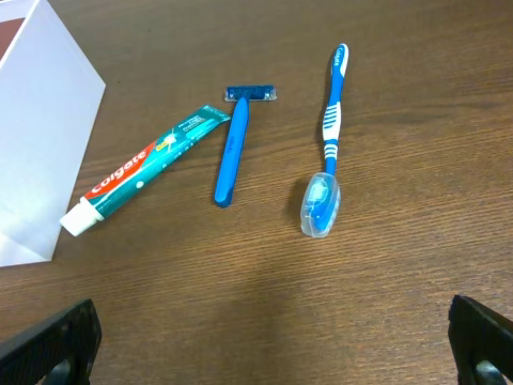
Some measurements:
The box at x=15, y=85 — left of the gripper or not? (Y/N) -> Y
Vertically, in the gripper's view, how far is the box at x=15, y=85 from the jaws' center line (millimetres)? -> up 40
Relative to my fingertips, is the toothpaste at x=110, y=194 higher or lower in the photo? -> higher
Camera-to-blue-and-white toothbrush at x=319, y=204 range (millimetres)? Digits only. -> 207
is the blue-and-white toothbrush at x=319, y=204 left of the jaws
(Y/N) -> N
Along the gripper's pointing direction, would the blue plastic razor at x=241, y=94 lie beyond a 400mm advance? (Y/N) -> N
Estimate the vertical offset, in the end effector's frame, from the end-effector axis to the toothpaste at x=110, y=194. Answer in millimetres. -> down 32
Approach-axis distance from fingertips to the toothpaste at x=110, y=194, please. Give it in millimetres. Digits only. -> 148
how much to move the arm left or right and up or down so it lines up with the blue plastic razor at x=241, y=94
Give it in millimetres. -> left 22 / up 23
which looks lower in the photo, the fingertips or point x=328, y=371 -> point x=328, y=371
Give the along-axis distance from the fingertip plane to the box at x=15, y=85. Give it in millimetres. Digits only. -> 166
